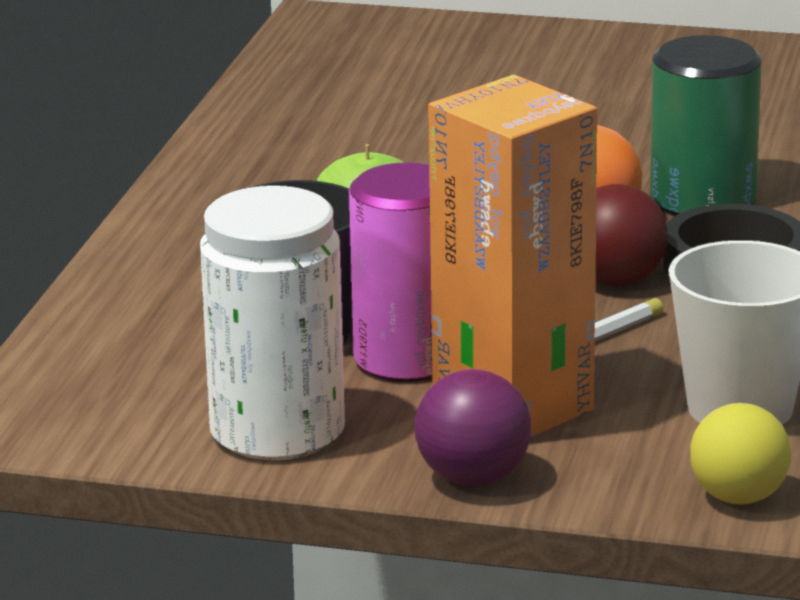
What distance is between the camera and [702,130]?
6.441 ft

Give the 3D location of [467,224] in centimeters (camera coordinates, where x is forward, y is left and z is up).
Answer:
(167.9, -3.9, 4.4)

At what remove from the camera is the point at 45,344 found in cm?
184.2

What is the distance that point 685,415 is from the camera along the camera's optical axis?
174.1cm

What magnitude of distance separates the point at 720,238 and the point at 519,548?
402 millimetres

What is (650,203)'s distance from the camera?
1.88 metres

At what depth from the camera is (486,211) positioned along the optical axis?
166.1 centimetres

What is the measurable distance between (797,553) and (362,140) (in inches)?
25.42

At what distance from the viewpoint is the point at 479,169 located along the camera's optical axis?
1655 mm

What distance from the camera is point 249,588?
2859mm

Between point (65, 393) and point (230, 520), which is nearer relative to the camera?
point (230, 520)

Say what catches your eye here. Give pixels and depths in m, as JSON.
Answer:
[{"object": "ball", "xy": [740, 453], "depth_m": 1.610}]

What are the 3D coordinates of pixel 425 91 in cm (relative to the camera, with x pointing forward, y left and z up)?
(221.9, -1.9, 15.9)

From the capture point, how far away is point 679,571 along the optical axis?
1.62 metres

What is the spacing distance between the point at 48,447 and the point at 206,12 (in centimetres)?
267.2

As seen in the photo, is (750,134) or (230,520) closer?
(230,520)

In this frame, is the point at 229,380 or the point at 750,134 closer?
the point at 229,380

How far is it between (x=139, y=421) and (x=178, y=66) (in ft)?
7.99
